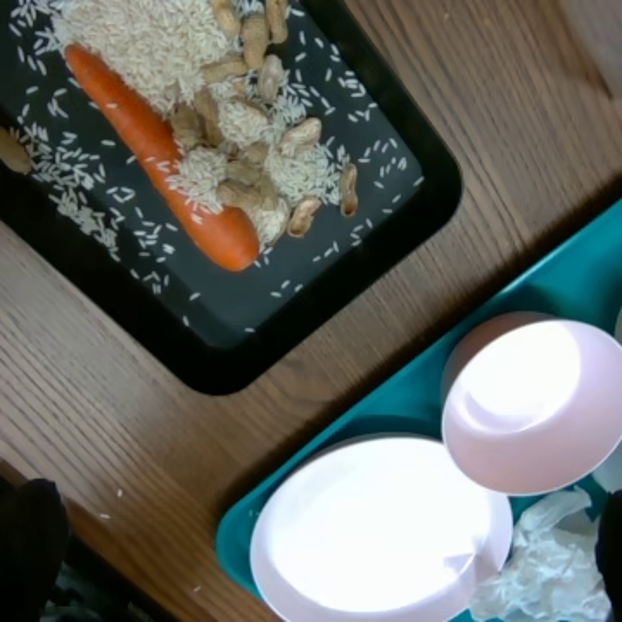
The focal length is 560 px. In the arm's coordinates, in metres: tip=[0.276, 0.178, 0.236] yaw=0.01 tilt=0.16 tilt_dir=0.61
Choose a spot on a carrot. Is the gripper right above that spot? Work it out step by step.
Carrot: pixel (225, 239)
Going straight down, the gripper lands at: (276, 222)
Gap right in the image ~ -0.027 m
Gap up in the image ~ -0.004 m
Image right, in the arm's axes = (cos(yaw), sin(yaw)) = (cos(0.01), sin(0.01)) = (1.000, 0.010)
Image up, in the arm's axes = (-sin(yaw), cos(yaw)) = (-0.010, 1.000)
Move = gap right * image right + gap up * image up = -0.027 * (1.000, 0.010) + (-0.004) * (-0.010, 1.000) = (-0.027, -0.004) m
New position = tip + move = (0.276, 0.178) + (-0.027, -0.004) = (0.249, 0.174) m
Distance to move = sqrt((-0.027)**2 + (-0.004)**2) = 0.027 m
Lined up (within 0.02 m)? 0.027 >= 0.02, so no
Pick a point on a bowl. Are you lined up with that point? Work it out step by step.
Bowl: pixel (536, 374)
Going straight down, the gripper lands at: (276, 222)
Gap right in the image ~ 0.170 m
Gap up in the image ~ -0.104 m
Image right, in the arm's axes = (cos(yaw), sin(yaw)) = (cos(0.01), sin(0.01)) = (1.000, 0.010)
Image up, in the arm's axes = (-sin(yaw), cos(yaw)) = (-0.010, 1.000)
Move = gap right * image right + gap up * image up = 0.170 * (1.000, 0.010) + (-0.104) * (-0.010, 1.000) = (0.171, -0.102) m
New position = tip + move = (0.276, 0.178) + (0.171, -0.102) = (0.447, 0.076) m
Distance to move = sqrt(0.171**2 + (-0.102)**2) = 0.199 m
Lined up (within 0.02 m)? 0.199 >= 0.02, so no
